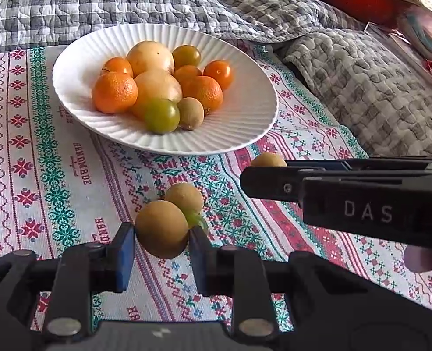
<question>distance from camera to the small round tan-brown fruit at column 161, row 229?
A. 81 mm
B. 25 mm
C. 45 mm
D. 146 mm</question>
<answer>D</answer>
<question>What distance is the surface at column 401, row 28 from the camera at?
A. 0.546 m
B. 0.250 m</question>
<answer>A</answer>
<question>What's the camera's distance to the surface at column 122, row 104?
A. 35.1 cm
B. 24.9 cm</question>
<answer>B</answer>
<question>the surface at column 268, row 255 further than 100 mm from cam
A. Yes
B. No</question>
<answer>A</answer>
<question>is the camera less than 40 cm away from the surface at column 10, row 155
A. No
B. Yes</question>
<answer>B</answer>
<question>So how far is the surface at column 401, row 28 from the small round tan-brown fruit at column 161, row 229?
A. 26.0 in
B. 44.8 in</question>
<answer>A</answer>
